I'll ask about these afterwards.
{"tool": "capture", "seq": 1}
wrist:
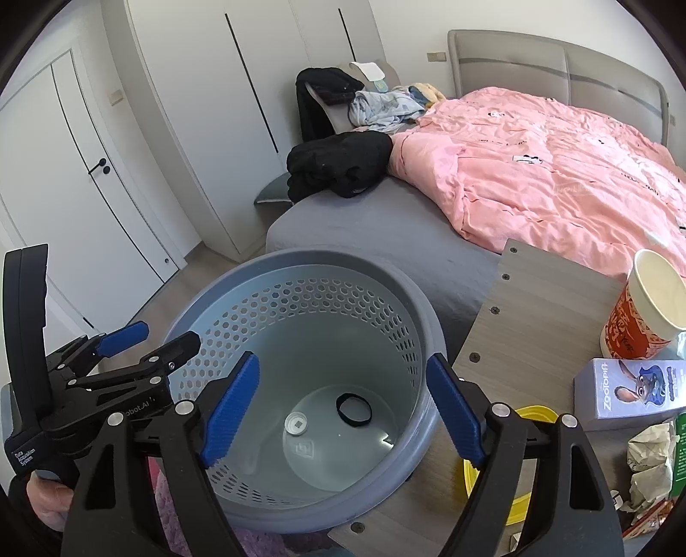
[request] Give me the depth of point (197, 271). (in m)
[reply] 1.572 m
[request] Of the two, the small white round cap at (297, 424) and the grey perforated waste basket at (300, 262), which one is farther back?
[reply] the small white round cap
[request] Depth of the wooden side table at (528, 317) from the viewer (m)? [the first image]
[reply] 0.180 m
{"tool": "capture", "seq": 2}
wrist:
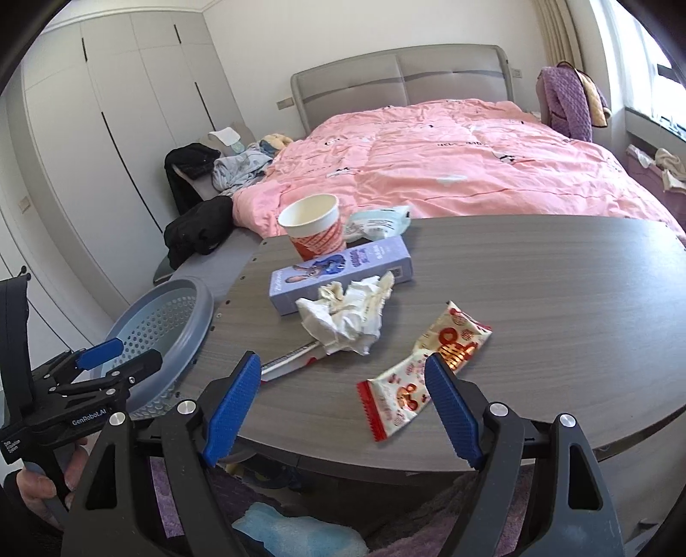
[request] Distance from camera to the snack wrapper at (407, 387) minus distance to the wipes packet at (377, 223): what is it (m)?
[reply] -0.135 m
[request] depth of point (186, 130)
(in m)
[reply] 1.532 m
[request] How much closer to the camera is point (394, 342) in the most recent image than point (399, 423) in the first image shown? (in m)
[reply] 0.117 m
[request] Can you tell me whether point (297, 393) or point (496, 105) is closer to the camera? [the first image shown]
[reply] point (297, 393)
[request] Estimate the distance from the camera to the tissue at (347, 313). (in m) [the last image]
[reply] 0.218 m
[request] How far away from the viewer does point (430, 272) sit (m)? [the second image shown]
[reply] 0.277 m
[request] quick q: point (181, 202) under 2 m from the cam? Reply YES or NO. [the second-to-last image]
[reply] YES
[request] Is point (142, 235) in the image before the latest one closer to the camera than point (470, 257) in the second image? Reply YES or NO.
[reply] NO
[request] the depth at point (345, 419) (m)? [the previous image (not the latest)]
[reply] 0.376 m
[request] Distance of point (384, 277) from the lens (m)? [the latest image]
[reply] 0.253 m
